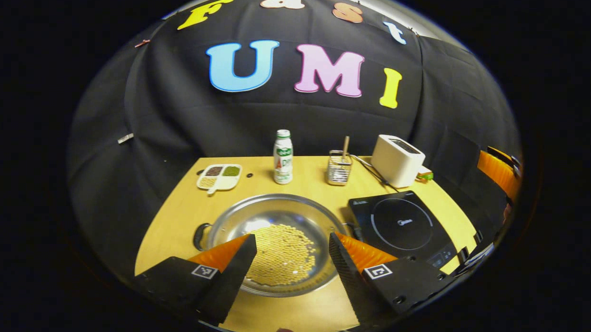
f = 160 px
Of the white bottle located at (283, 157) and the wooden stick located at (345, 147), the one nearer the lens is the white bottle.
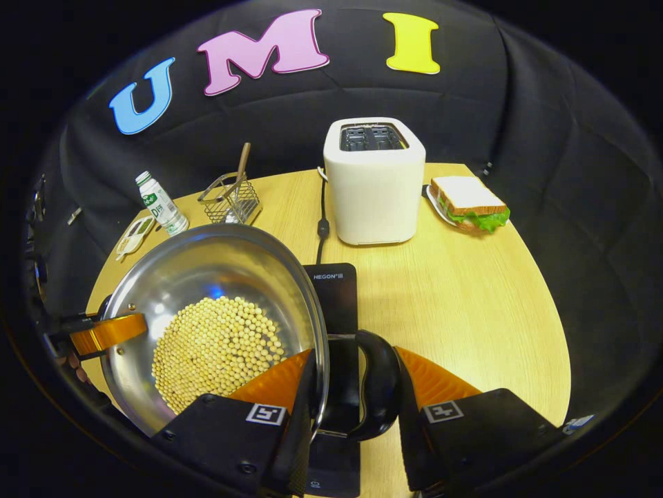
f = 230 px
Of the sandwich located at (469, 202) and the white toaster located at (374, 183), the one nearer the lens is the white toaster.
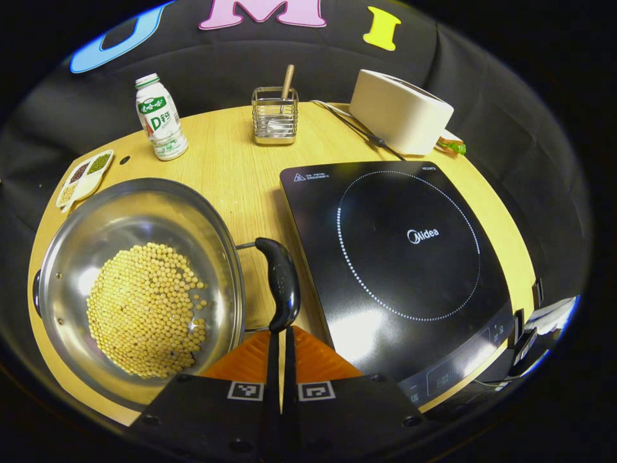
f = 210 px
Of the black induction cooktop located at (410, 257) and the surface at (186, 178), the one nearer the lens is the black induction cooktop located at (410, 257).
